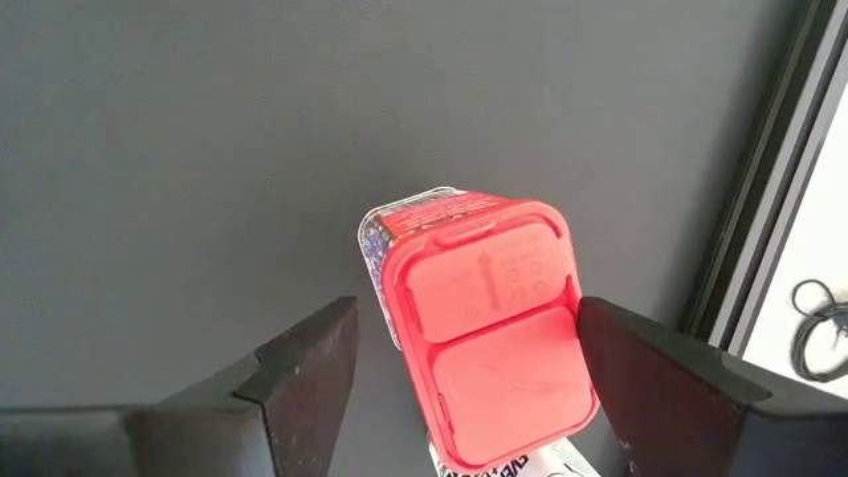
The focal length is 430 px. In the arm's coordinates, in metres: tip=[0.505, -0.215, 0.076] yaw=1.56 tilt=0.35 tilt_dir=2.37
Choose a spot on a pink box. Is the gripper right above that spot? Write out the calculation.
Pink box: pixel (484, 325)
Going straight down, the gripper lands at: (467, 313)
Gap right in the picture: about 0.002 m
Gap up in the picture: about -0.002 m
Picture right, in the arm's axes = (cos(yaw), sin(yaw)) = (cos(1.56), sin(1.56)) = (0.011, 1.000)
Picture up, in the arm's axes = (-sin(yaw), cos(yaw)) = (-1.000, 0.011)
Move = gap right * picture right + gap up * picture up = 0.002 * (0.011, 1.000) + (-0.002) * (-1.000, 0.011) = (0.002, 0.002) m
Goal = tip + move = (0.505, -0.215) + (0.002, 0.002) = (0.507, -0.213) m
Length of the move = sqrt(0.002^2 + 0.002^2) = 0.003 m
Lined up (within 0.02 m)? 0.003 < 0.02, so yes
